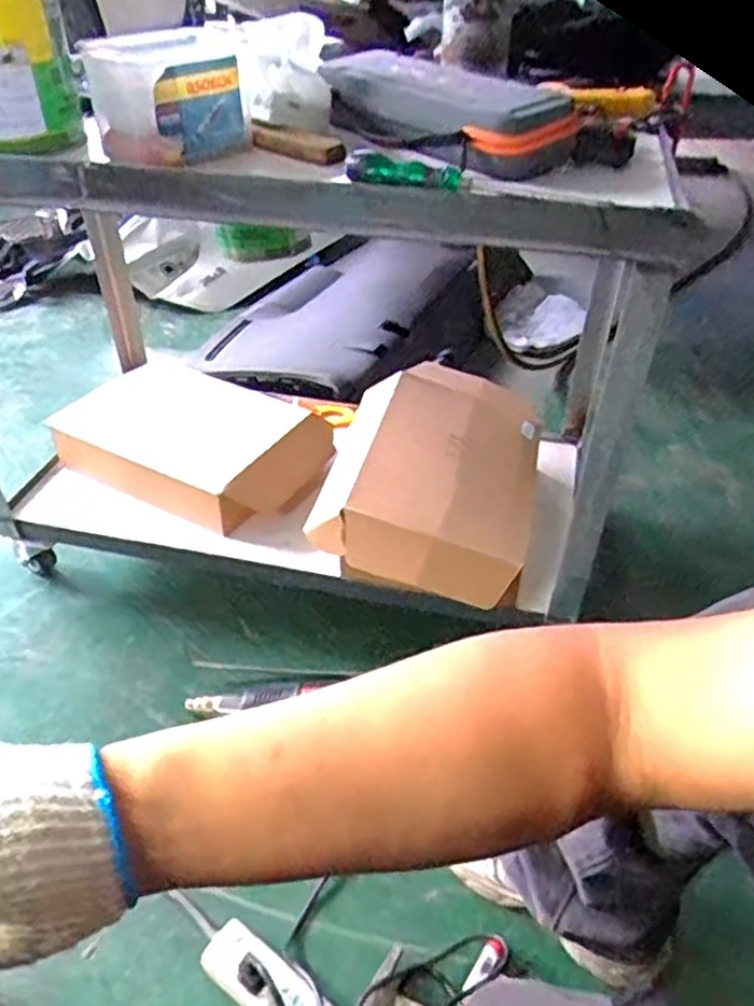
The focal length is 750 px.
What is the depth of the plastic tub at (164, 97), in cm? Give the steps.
Opposite edges: (88, 96), (242, 96)
True size ~ 16.9 cm
Apparent size = 242 - 88 = 154 px
Distance = focal length * true size / apparent size = 750 * 16.9 / 154 = 82.3 cm
